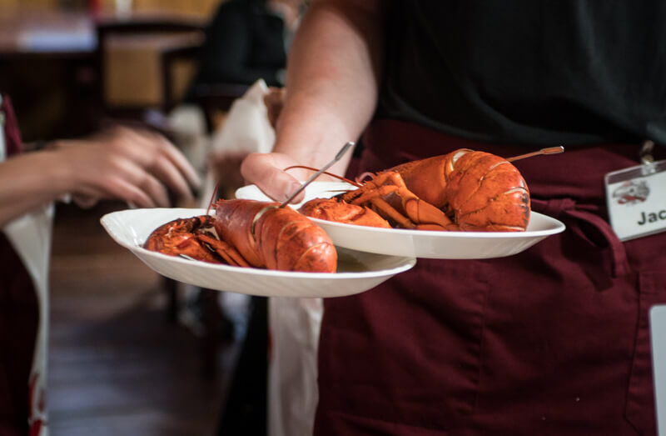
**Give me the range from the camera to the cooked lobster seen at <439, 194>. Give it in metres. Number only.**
0.864

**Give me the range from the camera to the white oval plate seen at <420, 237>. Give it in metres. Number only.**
0.740

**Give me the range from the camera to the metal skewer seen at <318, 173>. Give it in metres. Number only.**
0.757

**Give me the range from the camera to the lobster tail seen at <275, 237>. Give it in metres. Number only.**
0.773

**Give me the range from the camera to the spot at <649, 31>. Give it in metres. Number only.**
0.939

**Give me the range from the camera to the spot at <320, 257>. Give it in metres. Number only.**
0.748

